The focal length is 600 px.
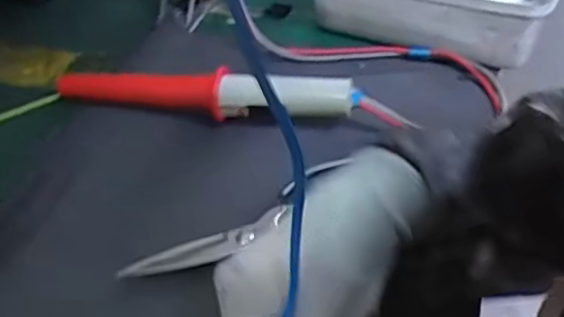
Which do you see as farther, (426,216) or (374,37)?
(374,37)

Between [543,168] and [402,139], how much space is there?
0.079 m

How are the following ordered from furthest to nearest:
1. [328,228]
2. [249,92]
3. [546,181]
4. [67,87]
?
[67,87], [249,92], [546,181], [328,228]

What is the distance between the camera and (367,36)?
1.888 ft

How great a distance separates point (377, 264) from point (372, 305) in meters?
0.019

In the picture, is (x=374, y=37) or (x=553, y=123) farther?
(x=374, y=37)

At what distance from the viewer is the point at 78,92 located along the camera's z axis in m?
0.520

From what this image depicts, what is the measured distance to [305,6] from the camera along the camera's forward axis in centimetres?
65.6

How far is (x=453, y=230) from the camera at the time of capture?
294mm

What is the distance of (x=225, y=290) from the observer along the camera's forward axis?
28.4 centimetres

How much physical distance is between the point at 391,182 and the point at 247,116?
217 millimetres

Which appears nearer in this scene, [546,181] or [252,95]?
[546,181]

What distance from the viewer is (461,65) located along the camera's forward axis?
1.779 feet

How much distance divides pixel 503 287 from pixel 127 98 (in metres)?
0.326

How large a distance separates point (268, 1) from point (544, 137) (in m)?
0.388

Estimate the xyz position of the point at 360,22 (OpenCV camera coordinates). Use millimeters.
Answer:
(74, -129, 570)

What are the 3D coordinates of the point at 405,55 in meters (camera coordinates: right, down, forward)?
(0.114, -0.095, 0.556)

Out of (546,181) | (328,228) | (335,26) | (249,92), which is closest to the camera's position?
(328,228)

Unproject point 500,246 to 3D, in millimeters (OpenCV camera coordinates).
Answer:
(112, 45, 311)

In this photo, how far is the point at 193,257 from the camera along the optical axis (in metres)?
0.388

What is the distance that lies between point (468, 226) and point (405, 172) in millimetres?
43

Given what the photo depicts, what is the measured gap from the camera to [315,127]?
1.595 ft

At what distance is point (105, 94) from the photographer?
0.509 meters
